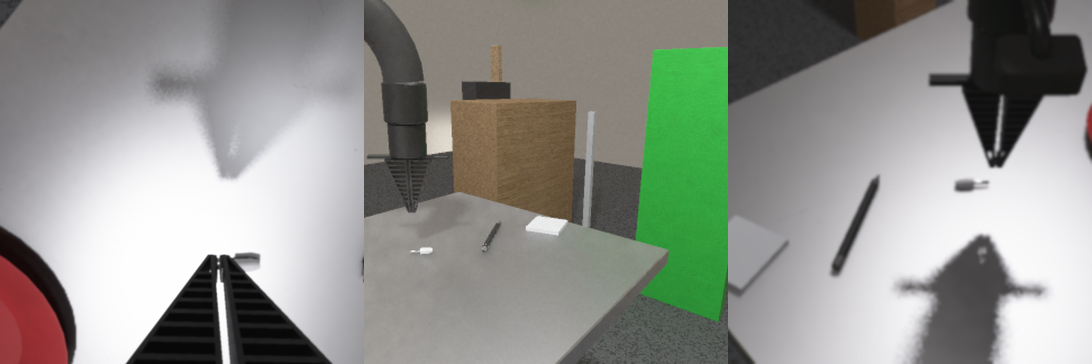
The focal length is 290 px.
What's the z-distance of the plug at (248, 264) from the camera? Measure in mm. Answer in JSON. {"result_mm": 235}
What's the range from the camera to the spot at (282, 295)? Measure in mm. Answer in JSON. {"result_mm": 250}
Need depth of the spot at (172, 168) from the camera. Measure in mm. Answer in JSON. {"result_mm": 232}
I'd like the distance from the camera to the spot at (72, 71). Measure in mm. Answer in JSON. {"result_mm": 221}
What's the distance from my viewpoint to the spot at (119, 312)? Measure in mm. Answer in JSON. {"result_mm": 268}
